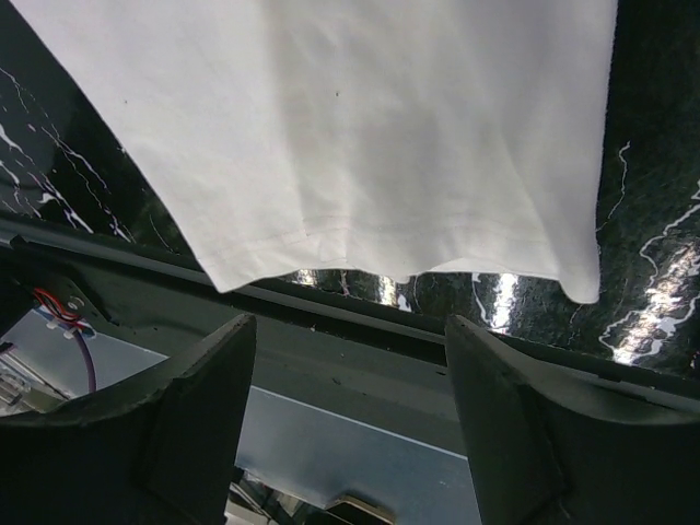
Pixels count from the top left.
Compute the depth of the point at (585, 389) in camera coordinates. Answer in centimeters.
8.3
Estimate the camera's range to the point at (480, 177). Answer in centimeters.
15.2
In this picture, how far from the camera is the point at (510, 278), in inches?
7.3
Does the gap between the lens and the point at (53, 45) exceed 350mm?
no
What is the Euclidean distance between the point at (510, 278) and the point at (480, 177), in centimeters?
5.4
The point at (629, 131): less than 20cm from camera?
yes
